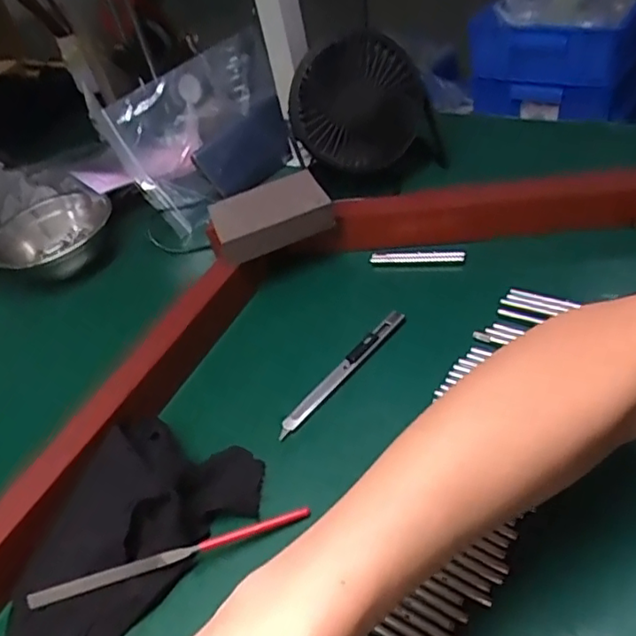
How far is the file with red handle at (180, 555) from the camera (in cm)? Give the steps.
Endpoints: (26, 603), (311, 510)
True span ≈ 17.1 cm
Span in pixels = sqrt((311 - 26)^2 + (603 - 510)^2) = 300 px
Focal length ≈ 610 px
Depth = focal length * true span / span in pixels = 610 * 17.1 / 300 = 34.8 cm
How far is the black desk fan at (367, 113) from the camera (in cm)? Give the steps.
Endpoints: (330, 43), (397, 191)
True span ≈ 16.4 cm
Span in pixels = sqrt((397 - 330)^2 + (191 - 43)^2) = 162 px
Depth = focal length * true span / span in pixels = 610 * 16.4 / 162 = 61.8 cm
